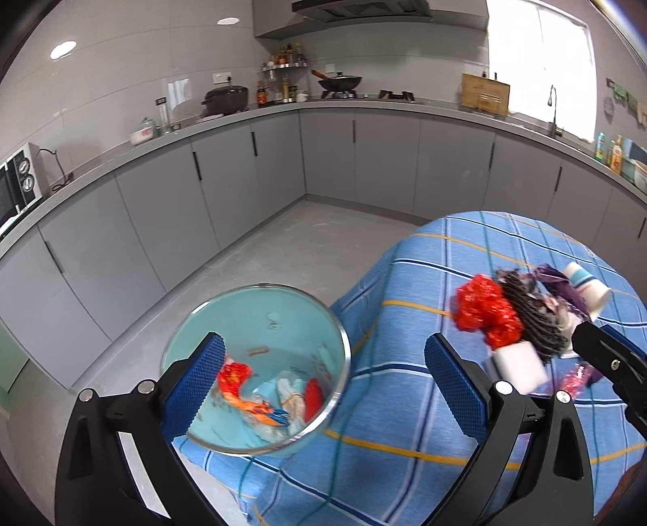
The depth at the spot at (256, 466) is 12.1 in.
The depth of the round turquoise steel-rimmed bin at (259, 364) is 16.2 in.
The nearer to the camera, of the spot at (528, 229) and the spot at (292, 465), is the spot at (292, 465).
From the camera's viewpoint, the farther of the spot at (294, 91) and the spot at (487, 207) is the spot at (294, 91).
